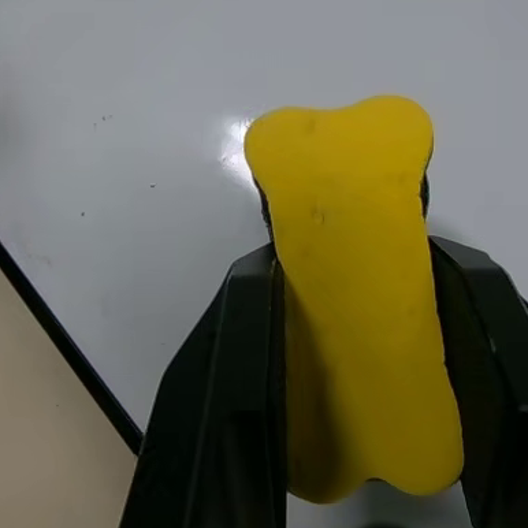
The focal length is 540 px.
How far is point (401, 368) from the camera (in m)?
0.081
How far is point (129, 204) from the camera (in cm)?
16.0
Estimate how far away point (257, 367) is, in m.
0.066
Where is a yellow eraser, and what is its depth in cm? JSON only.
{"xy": [371, 405], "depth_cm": 8.0}
